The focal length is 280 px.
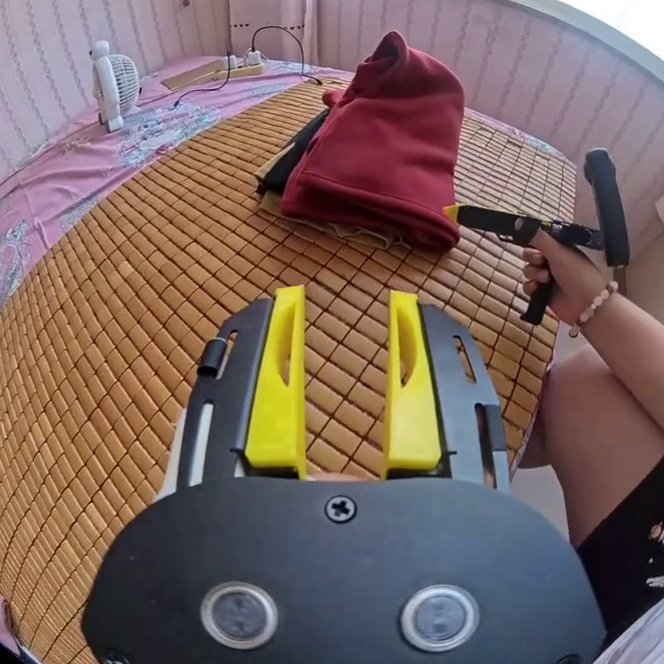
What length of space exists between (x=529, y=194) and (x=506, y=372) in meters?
0.52

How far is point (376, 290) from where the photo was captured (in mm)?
469

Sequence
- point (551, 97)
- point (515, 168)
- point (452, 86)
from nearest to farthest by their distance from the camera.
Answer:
point (452, 86) → point (515, 168) → point (551, 97)

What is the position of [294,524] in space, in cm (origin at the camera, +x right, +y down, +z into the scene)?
(-0.8, 3.9, 5.1)

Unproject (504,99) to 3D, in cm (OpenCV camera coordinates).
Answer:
(97.2, -127.6, 103.7)

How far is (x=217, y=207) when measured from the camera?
584mm

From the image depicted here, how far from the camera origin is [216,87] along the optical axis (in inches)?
37.99

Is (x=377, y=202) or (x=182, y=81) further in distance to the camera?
(x=182, y=81)

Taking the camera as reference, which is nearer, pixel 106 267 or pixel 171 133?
pixel 106 267

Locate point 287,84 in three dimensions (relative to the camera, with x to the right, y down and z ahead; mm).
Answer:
(-221, -1088, 939)

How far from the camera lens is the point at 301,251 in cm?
51.3

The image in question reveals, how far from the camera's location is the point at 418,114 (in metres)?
0.43

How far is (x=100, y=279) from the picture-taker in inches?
20.41

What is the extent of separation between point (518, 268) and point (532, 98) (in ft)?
4.63

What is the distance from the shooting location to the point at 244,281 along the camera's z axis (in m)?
0.49

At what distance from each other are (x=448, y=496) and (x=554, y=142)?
1927 mm

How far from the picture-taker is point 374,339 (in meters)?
0.43

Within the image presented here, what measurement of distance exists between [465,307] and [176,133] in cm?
110.9

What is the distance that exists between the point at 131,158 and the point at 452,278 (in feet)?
3.59

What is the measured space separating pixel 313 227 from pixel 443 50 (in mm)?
1601

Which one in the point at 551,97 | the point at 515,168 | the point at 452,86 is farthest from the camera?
the point at 551,97

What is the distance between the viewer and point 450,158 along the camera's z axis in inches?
18.38

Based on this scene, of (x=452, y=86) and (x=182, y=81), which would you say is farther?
(x=182, y=81)
